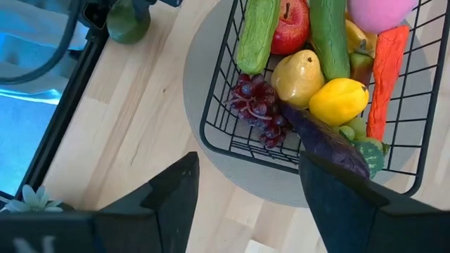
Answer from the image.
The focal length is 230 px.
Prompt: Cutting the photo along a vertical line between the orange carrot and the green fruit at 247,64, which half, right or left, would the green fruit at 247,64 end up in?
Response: Left.

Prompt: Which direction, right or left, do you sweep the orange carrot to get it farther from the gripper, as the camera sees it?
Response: Right.

